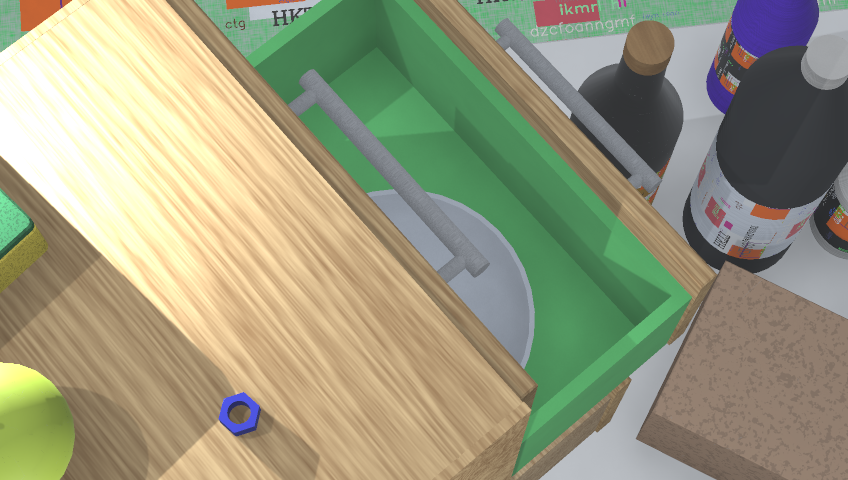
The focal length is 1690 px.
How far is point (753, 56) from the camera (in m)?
1.247
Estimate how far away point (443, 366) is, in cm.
74.8
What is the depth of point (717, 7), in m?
2.092
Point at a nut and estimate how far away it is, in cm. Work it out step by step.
Location: (233, 403)
Endpoints: (220, 420), (259, 407)
Span in pixels = √((259 - 220)² + (420 - 407)²) = 41 px
True span ≈ 1.8 cm
Distance = focal length · true span / span in pixels = 1690 · 1.8 / 41 = 74.2 cm
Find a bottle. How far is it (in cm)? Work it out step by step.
Location: (772, 156)
Endpoints: (720, 126), (835, 179)
Span in pixels = √((835 - 720)² + (179 - 126)²) = 127 px
True span ≈ 8.4 cm
Distance = focal length · true span / span in pixels = 1690 · 8.4 / 127 = 111.8 cm
